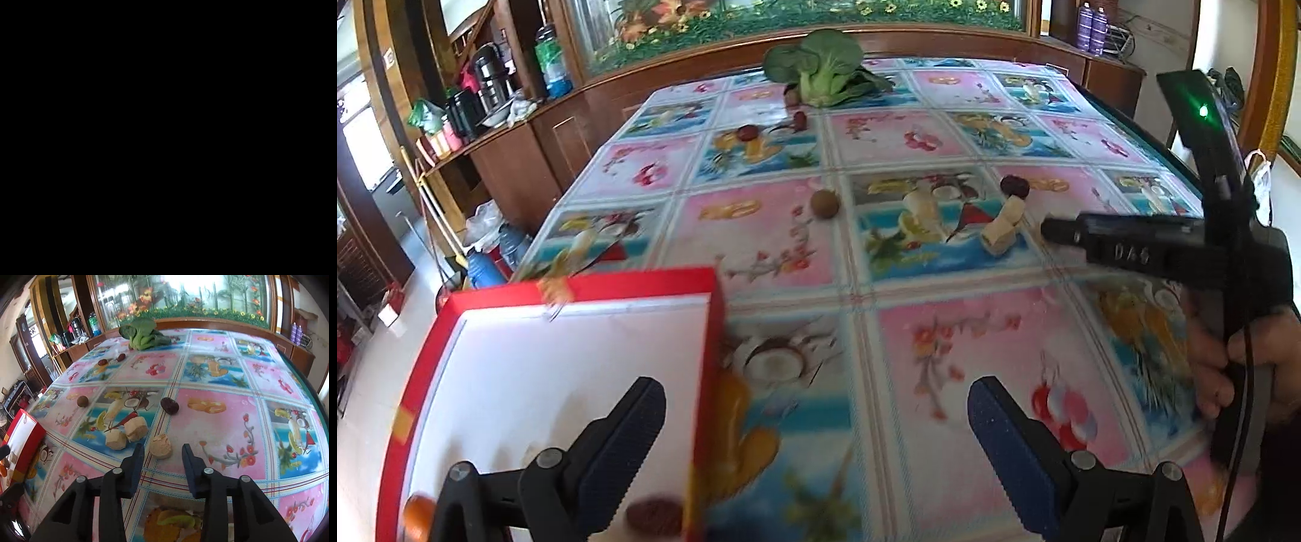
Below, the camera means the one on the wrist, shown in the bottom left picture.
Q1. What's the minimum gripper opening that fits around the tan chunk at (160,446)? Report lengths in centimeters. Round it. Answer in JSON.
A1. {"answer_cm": 2}

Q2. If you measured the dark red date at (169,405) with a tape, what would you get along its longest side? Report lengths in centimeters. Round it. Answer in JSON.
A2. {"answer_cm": 3}

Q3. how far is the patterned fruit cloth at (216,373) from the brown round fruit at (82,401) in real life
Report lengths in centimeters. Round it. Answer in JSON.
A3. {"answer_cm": 25}

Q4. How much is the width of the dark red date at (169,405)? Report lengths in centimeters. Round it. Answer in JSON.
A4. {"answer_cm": 2}

